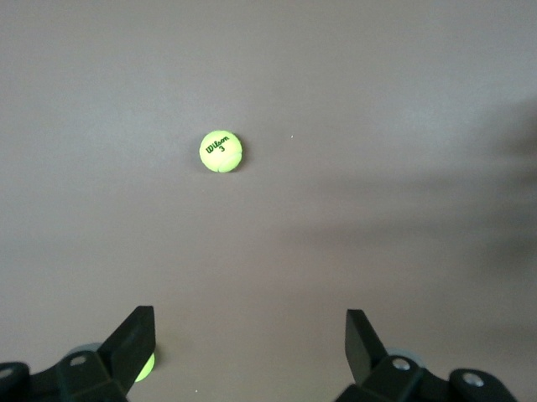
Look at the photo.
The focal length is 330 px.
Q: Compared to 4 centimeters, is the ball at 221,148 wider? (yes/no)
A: yes
